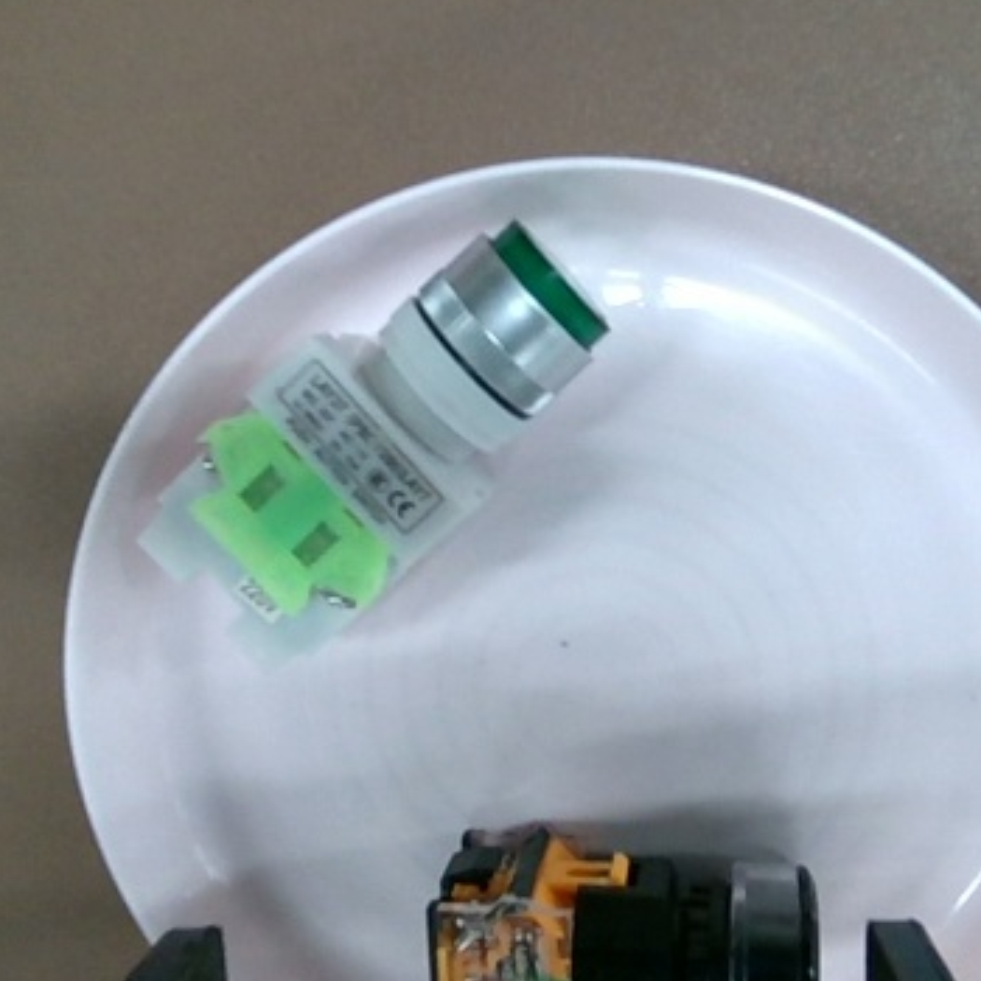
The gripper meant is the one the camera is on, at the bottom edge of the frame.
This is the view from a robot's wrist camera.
The approach depth from the fingertips to the orange switch at pixel (612, 959) is about 1.9 cm.
Before approaching the orange switch at pixel (612, 959), the arm must first move 1.0 cm to the right and 1.3 cm down.
